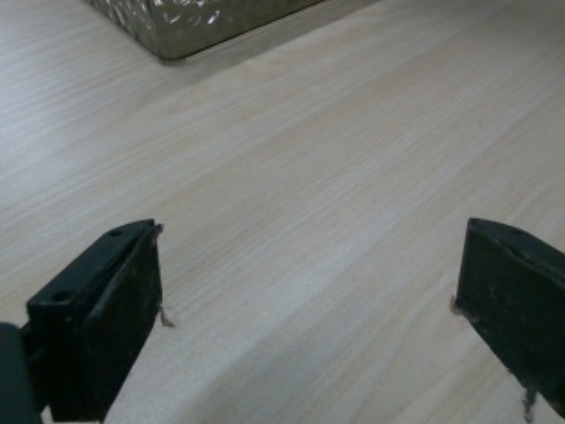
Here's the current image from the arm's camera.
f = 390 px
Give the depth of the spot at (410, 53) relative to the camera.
27.4cm
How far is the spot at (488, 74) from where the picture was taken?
26.4cm
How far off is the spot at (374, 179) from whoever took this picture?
19.9cm
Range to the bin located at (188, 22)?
23.6cm
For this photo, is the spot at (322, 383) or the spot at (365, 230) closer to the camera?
the spot at (322, 383)
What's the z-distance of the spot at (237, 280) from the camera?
16.0cm
